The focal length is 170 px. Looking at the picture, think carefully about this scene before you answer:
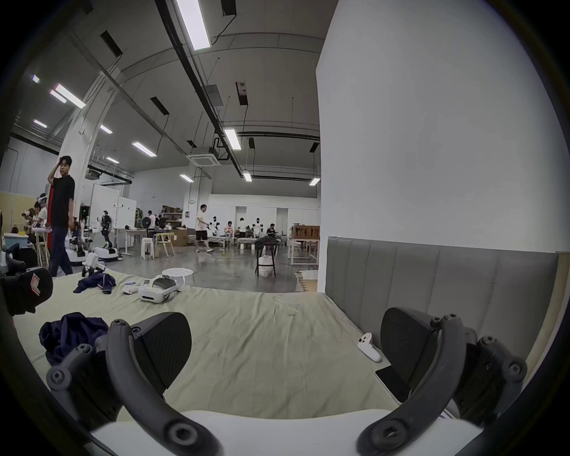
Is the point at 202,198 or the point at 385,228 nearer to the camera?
the point at 385,228

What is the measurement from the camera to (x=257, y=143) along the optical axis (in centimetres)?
701.9

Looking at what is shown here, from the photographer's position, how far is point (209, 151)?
4.92 m

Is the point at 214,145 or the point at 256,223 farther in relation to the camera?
the point at 256,223

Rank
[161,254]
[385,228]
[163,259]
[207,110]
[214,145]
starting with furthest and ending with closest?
[214,145] > [161,254] > [163,259] > [207,110] > [385,228]

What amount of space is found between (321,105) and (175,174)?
849.4cm

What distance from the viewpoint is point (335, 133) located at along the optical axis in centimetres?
112.6

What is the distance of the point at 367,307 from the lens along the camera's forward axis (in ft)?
1.78

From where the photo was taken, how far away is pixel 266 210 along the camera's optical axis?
7.47 meters

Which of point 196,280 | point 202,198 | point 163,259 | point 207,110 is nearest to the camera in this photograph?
point 196,280

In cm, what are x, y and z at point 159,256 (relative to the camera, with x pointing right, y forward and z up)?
(-354.3, 387.3, -78.1)

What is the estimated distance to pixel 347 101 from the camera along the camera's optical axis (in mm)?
851

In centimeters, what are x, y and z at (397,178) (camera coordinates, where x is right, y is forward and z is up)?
(38.7, 48.4, 17.3)

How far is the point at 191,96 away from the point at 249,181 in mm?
4544

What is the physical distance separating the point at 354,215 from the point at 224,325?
31.82 inches

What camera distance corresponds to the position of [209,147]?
4944 mm

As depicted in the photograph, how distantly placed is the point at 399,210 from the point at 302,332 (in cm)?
56.8

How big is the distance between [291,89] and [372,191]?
550.7 cm

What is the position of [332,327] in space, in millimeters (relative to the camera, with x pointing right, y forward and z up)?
(198, 612, -414)

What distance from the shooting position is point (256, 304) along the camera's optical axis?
82.6 centimetres

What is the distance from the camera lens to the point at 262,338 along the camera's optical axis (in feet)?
1.73

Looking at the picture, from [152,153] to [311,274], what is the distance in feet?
21.18
